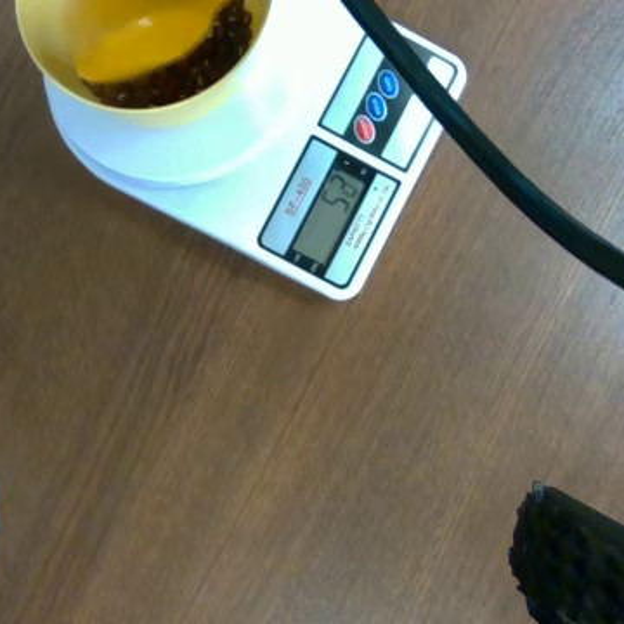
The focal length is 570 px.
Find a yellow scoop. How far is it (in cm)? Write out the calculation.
Pixel: (134, 33)
Edge pixels: (73, 41), (200, 41)
Span in pixels = 200 - 73 = 127 px
True span ≈ 5.7 cm
Depth = focal length · true span / span in pixels = 570 · 5.7 / 127 = 25.6 cm
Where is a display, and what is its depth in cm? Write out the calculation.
Pixel: (342, 191)
Edge pixels: (307, 257), (352, 175)
Span in pixels = √((352 - 307)² + (257 - 175)²) = 94 px
True span ≈ 5.1 cm
Depth = focal length · true span / span in pixels = 570 · 5.1 / 94 = 30.9 cm
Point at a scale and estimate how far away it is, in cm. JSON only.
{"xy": [288, 174], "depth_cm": 30.6}
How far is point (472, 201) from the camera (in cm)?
32.0
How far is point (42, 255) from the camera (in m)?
0.335
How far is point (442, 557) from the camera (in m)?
0.305
